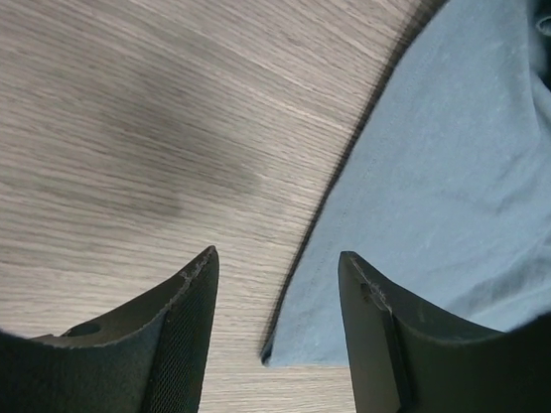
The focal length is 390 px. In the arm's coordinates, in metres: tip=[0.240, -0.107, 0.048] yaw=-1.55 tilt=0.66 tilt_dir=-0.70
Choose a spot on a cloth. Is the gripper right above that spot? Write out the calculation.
Cloth: at (469, 194)
Spot straight below the gripper: (243, 219)
Error right in the image ≈ 0.153 m
Error up in the image ≈ -0.012 m (as if seen from straight overhead; perspective puts the point's pixel above the landing spot)
Image right, in the arm's axes = (cos(yaw), sin(yaw)) = (cos(-1.55), sin(-1.55)) = (0.021, -1.000)
Image up, in the arm's axes = (-sin(yaw), cos(yaw)) = (1.000, 0.021)
Move = error right × image right + error up × image up = 0.153 × (0.021, -1.000) + (-0.012) × (1.000, 0.021) = (-0.009, -0.153) m
Goal = tip + move = (0.240, -0.107) + (-0.009, -0.153) = (0.231, -0.260) m
Length of the move = √((-0.009)² + (-0.153)²) = 0.153 m
Lined up (within 0.02 m)? 0.153 ≥ 0.02, so no
